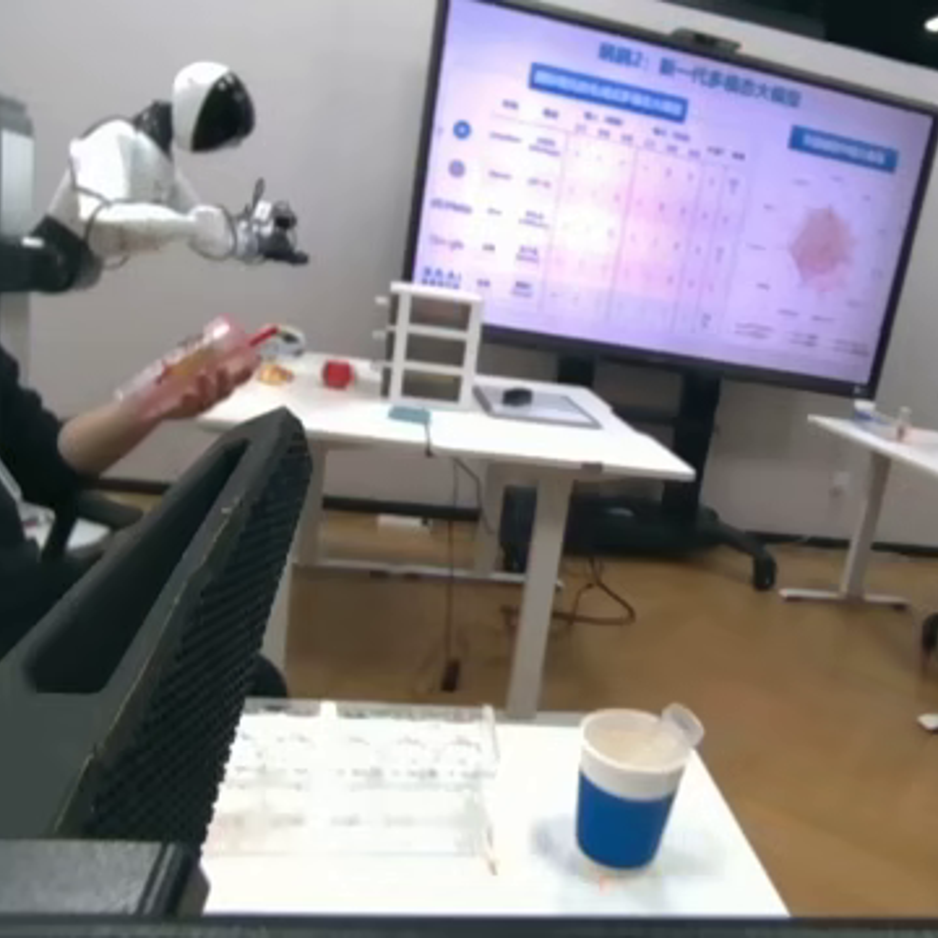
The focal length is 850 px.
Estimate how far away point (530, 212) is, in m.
2.95
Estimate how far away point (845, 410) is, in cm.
373.5
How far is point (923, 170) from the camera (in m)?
3.14
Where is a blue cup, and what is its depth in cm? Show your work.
Pixel: (639, 746)
Endpoints: (632, 869), (641, 713)
Size in the image = sqrt((641 - 632)**2 + (869 - 713)**2) = 156 px
Physical size ~ 10.4 cm
Depth = focal length * physical size / size in the image = 850 * 10.4 / 156 = 56.7 cm
